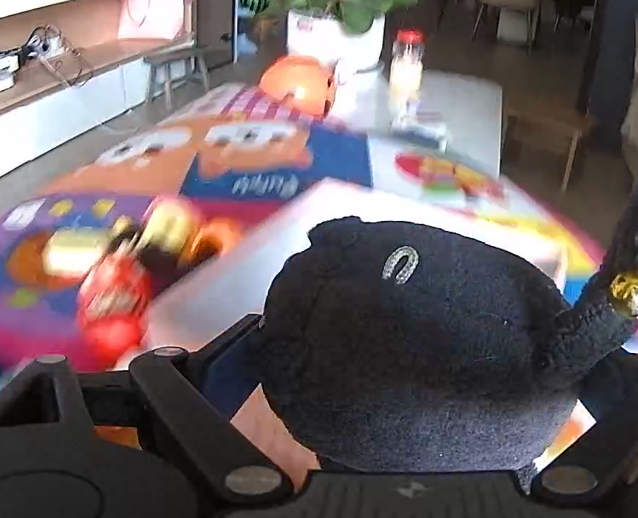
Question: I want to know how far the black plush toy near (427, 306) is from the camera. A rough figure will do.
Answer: 10 cm

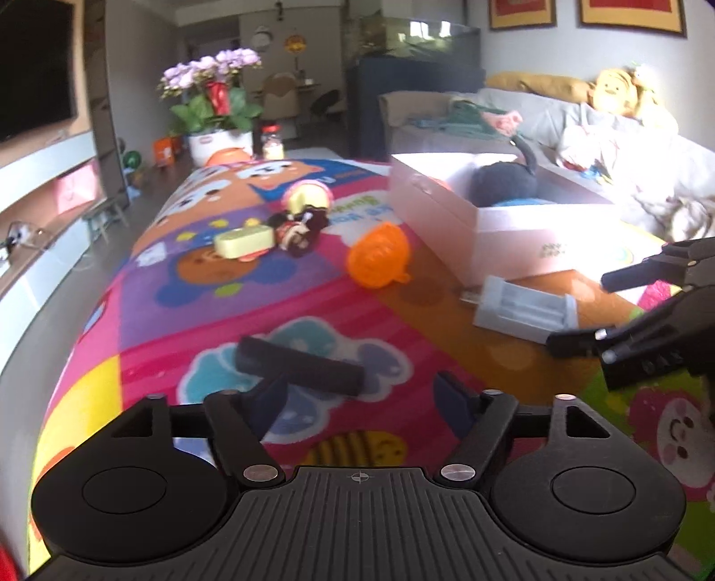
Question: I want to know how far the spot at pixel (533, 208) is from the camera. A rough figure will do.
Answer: 23 cm

